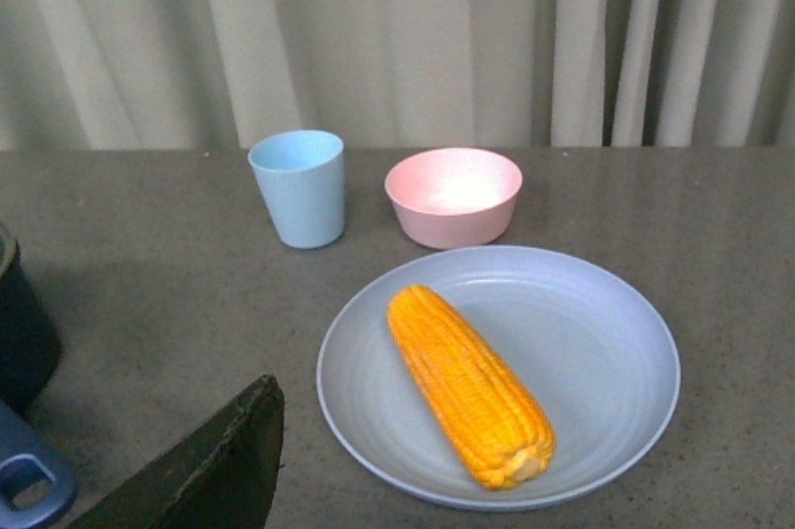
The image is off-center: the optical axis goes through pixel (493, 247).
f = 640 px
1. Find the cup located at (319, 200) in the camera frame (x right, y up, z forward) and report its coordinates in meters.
(-0.143, 0.039, 0.529)
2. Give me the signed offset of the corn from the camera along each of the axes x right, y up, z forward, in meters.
(-0.002, -0.090, 0.339)
